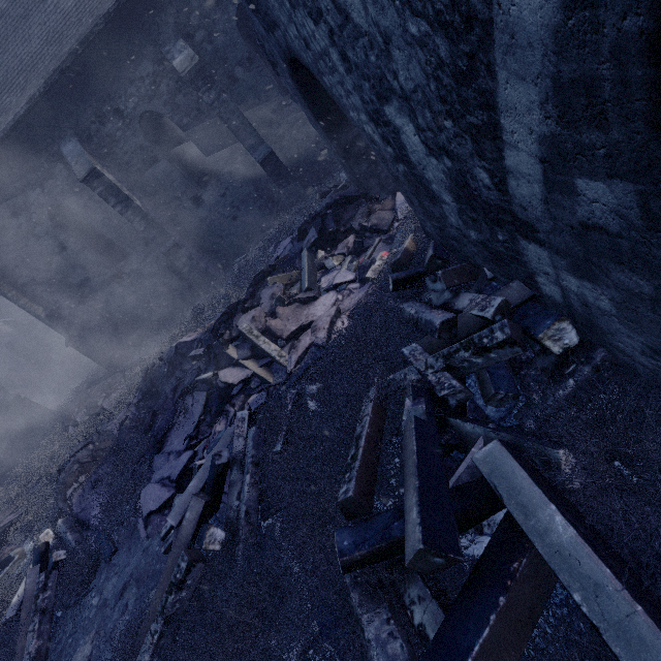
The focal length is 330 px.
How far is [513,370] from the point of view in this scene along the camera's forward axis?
8.86 ft

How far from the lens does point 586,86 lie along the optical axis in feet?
3.40

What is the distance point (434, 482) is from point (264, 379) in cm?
338

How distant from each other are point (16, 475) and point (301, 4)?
1762 centimetres

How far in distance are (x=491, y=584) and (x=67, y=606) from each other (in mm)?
6075

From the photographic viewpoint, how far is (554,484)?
1.82m

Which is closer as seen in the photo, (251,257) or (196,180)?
(251,257)

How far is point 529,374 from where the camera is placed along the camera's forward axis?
8.34ft

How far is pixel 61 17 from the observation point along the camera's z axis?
931cm

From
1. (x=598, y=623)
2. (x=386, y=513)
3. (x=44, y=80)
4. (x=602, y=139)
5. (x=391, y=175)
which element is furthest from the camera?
(x=44, y=80)

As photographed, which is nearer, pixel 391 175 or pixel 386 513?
pixel 386 513

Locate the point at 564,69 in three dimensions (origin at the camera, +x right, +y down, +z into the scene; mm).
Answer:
(752, -838, 1062)

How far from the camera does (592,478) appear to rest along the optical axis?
72.9 inches

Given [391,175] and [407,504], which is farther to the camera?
[391,175]

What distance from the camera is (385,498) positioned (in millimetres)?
2621

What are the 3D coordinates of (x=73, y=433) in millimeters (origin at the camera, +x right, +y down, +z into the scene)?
(-7954, 3185, 10242)

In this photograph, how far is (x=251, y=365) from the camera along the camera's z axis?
5.38 metres

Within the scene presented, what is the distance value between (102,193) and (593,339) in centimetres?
1245

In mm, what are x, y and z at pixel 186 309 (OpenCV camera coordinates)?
(-5252, -772, 12047)

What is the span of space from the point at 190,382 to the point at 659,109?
660cm

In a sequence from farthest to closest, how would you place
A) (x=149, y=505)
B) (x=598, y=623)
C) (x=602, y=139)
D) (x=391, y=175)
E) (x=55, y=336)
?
(x=55, y=336) → (x=149, y=505) → (x=391, y=175) → (x=598, y=623) → (x=602, y=139)

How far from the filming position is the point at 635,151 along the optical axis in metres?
1.04

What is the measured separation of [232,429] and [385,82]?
4168mm
